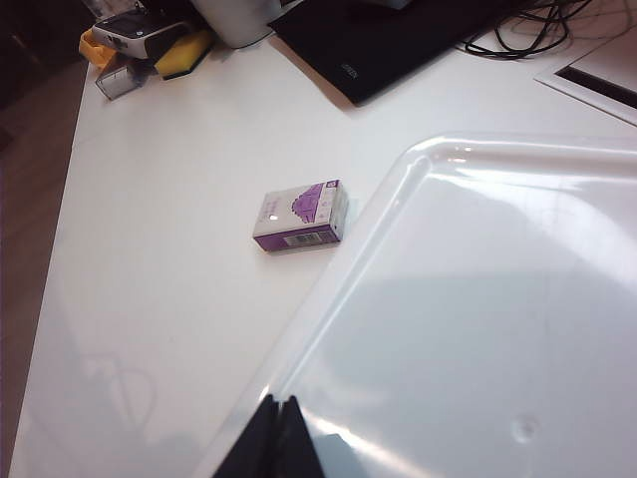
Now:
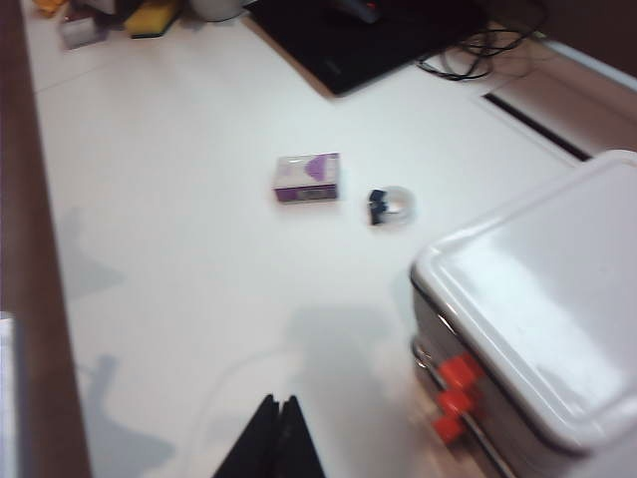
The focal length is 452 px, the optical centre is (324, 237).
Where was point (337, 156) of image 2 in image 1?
[337, 183]
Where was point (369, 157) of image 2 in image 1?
[387, 178]
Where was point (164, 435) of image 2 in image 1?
out of view
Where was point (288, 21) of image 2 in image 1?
[313, 30]
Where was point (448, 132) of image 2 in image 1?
[501, 129]
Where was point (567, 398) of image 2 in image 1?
out of view
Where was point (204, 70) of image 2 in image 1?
[223, 101]
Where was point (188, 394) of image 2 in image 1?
out of view
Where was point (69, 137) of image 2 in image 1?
[83, 192]
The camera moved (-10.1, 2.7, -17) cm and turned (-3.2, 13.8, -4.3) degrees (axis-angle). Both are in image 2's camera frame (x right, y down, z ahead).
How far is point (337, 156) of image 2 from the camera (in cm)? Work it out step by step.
Same point in image 1: (337, 183)
Lens distortion: small
With the camera's turn undone = (337, 183) rotated by (3.2, -13.8, 4.3) degrees = (232, 153)
Disparity in x = 232 − 337 = -105 px
Pixels from centre = 232 − 324 = -92 px
Depth = (focal length × move right − pixels from centre × move ahead) / disparity = (452 × (-10.1) − (-92) × (-17)) / (-105) = (-4565.2 − 1564) / (-105) = -6129.2 / (-105) = 58.4 cm
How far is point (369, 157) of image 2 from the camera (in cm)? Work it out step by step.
Same point in image 1: (387, 178)
Lens distortion: small
With the camera's turn undone = (387, 178) rotated by (3.2, -13.8, 4.3) degrees = (283, 153)
Disparity in x = 283 − 369 = -86 px
Pixels from centre = 283 − 324 = -41 px
Depth = (focal length × move right − pixels from centre × move ahead) / disparity = (452 × (-10.1) − (-41) × (-17)) / (-86) = (-4565.2 − 697) / (-86) = -5262.2 / (-86) = 61.2 cm
